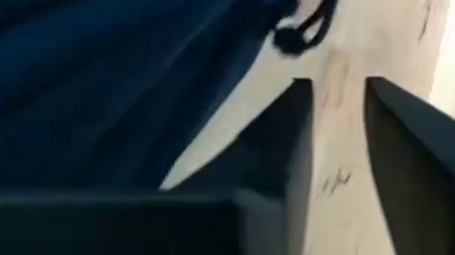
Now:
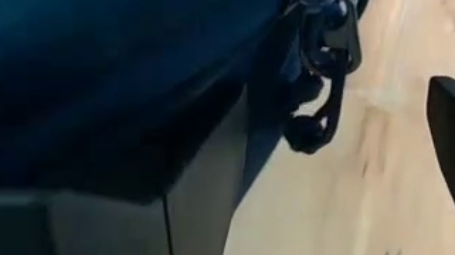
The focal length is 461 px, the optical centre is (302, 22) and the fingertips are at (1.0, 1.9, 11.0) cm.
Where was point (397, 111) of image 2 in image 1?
[358, 55]
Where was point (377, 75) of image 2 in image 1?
[343, 24]
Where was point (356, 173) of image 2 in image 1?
[317, 104]
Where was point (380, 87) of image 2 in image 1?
[345, 33]
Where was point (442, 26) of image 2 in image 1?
out of view
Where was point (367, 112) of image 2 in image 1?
[331, 54]
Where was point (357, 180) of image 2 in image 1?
[318, 110]
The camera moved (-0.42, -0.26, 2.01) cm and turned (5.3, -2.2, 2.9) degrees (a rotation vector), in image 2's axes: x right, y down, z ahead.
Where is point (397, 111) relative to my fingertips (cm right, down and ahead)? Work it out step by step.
Match in image 1: (358, 55)
Lens distortion: small
Without the rotation = (358, 55) rotated by (-5.3, 2.2, -2.9) degrees = (379, 95)
Parallax in x = 379 - 397 = -18 px
Pixels from centre = 379 - 302 = 77 px
Depth = (focal length * move right - pixels from centre * move ahead) / parallax = (461 * (-0.42) - 77 * 2.01) / (-18) = (-193.62 - 154.77) / (-18) = -348.39 / (-18) = 19.4 cm
Right of the camera = (x - centre x) * depth / focal length = (397 - 302) * 19.4 / 461 = 4.0 cm
Down from the camera = (y - centre y) * depth / focal length = (111 - 22) * 19.4 / 461 = 3.7 cm
Offset = (right, down, depth) - fingertips = (4.0, 3.7, 19.4) - (1.0, 1.9, 11.0) = (3.0, 1.8, 8.4) cm
Between the fingers? no
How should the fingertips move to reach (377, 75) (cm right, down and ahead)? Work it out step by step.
Match in image 1: (343, 24)
Lens distortion: small
Without the rotation = (343, 24) rotated by (-5.3, 2.2, -2.9) degrees = (362, 64)
Parallax in x = 362 - 377 = -15 px
Pixels from centre = 362 - 302 = 60 px
Depth = (focal length * move right - pixels from centre * move ahead) / parallax = (461 * (-0.42) - 60 * 2.01) / (-15) = (-193.62 - 120.6) / (-15) = -314.22 / (-15) = 20.9 cm
Right of the camera = (x - centre x) * depth / focal length = (377 - 302) * 20.9 / 461 = 3.4 cm
Down from the camera = (y - centre y) * depth / focal length = (75 - 22) * 20.9 / 461 = 2.4 cm
Offset = (right, down, depth) - fingertips = (3.4, 2.4, 20.9) - (1.0, 1.9, 11.0) = (2.4, 0.5, 9.9) cm
Between the fingers? no
